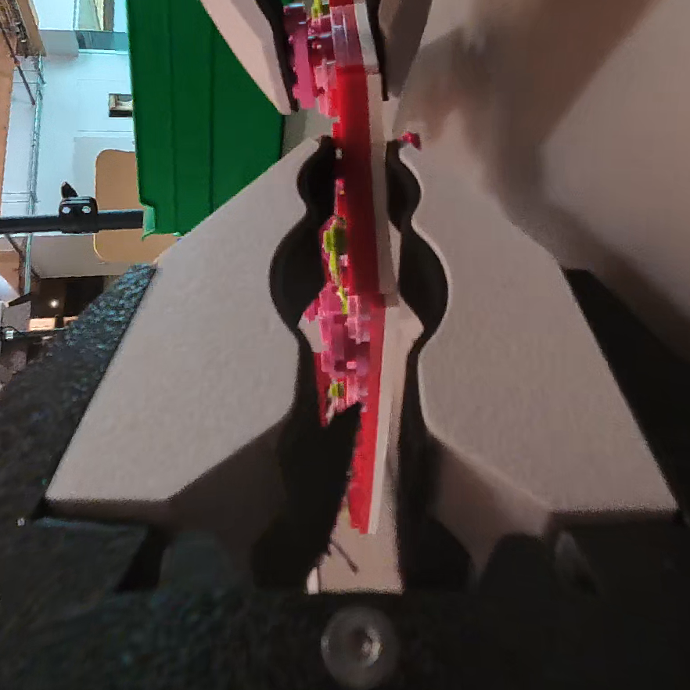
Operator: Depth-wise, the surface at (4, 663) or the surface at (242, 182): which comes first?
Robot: The surface at (4, 663)
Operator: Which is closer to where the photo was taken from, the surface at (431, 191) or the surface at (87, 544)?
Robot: The surface at (87, 544)
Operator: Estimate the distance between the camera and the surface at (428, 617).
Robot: 5.7cm
